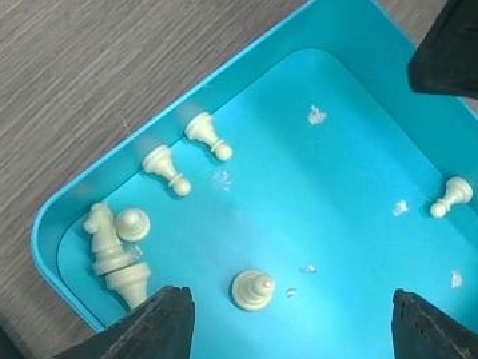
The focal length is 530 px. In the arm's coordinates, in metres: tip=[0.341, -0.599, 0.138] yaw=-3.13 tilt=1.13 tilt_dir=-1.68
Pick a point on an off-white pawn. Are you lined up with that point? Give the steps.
Off-white pawn: pixel (110, 254)
Where the gripper would land if it went straight down: (237, 325)
Offset right in the image ≈ -0.059 m
Offset up in the image ≈ 0.029 m
Image right, in the arm's axes = (cos(yaw), sin(yaw)) = (cos(-3.13), sin(-3.13)) = (-1.000, -0.012)
Image up, in the arm's axes = (-sin(yaw), cos(yaw)) = (0.012, -1.000)
Move = offset right × image right + offset up × image up = -0.059 × (-1.000, -0.012) + 0.029 × (0.012, -1.000) = (0.059, -0.028) m
Goal = tip + move = (0.341, -0.599) + (0.059, -0.028) = (0.400, -0.627) m
Distance to move = √(0.059² + (-0.028)²) = 0.065 m
Lined up (within 0.02 m)? 0.065 ≥ 0.02, so no
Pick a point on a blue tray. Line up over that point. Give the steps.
Blue tray: pixel (335, 172)
Where the gripper would land if it went straight down: (237, 325)
Offset right in the image ≈ 0.050 m
Offset up in the image ≈ 0.080 m
Image right, in the arm's axes = (cos(yaw), sin(yaw)) = (cos(-3.13), sin(-3.13)) = (-1.000, -0.012)
Image up, in the arm's axes = (-sin(yaw), cos(yaw)) = (0.012, -1.000)
Move = offset right × image right + offset up × image up = 0.050 × (-1.000, -0.012) + 0.080 × (0.012, -1.000) = (-0.049, -0.081) m
Goal = tip + move = (0.341, -0.599) + (-0.049, -0.081) = (0.292, -0.680) m
Distance to move = √((-0.049)² + (-0.081)²) = 0.095 m
Already lined up (within 0.02 m)? 0.095 ≥ 0.02, so no
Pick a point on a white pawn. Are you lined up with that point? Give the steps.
White pawn: pixel (199, 130)
Where the gripper would land if it went straight down: (237, 325)
Offset right in the image ≈ -0.022 m
Offset up in the image ≈ 0.090 m
Image right, in the arm's axes = (cos(yaw), sin(yaw)) = (cos(-3.13), sin(-3.13)) = (-1.000, -0.012)
Image up, in the arm's axes = (-sin(yaw), cos(yaw)) = (0.012, -1.000)
Move = offset right × image right + offset up × image up = -0.022 × (-1.000, -0.012) + 0.090 × (0.012, -1.000) = (0.023, -0.090) m
Goal = tip + move = (0.341, -0.599) + (0.023, -0.090) = (0.364, -0.689) m
Distance to move = √(0.023² + (-0.090)²) = 0.093 m
Lined up (within 0.02 m)? 0.093 ≥ 0.02, so no
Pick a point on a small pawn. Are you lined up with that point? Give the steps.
Small pawn: pixel (459, 192)
Where the gripper would land if it went straight down: (237, 325)
Offset right in the image ≈ 0.116 m
Offset up in the image ≈ 0.071 m
Image right, in the arm's axes = (cos(yaw), sin(yaw)) = (cos(-3.13), sin(-3.13)) = (-1.000, -0.012)
Image up, in the arm's axes = (-sin(yaw), cos(yaw)) = (0.012, -1.000)
Move = offset right × image right + offset up × image up = 0.116 × (-1.000, -0.012) + 0.071 × (0.012, -1.000) = (-0.115, -0.072) m
Goal = tip + move = (0.341, -0.599) + (-0.115, -0.072) = (0.226, -0.671) m
Distance to move = √((-0.115)² + (-0.072)²) = 0.136 m
Lined up (within 0.02 m)? 0.136 ≥ 0.02, so no
